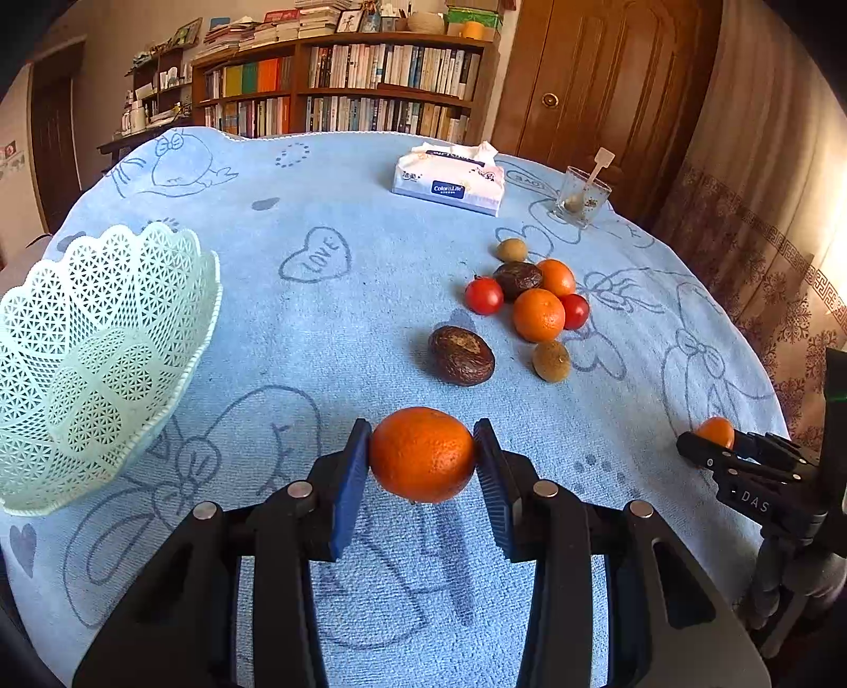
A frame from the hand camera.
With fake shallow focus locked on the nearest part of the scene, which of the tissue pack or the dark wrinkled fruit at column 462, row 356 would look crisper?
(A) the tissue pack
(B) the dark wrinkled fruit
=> (B) the dark wrinkled fruit
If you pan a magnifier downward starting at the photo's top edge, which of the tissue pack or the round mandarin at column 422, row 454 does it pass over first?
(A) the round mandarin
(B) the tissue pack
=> (B) the tissue pack
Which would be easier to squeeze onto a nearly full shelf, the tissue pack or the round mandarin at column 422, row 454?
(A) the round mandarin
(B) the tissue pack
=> (A) the round mandarin
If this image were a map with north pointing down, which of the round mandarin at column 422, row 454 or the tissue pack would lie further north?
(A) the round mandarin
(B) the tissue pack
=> (A) the round mandarin
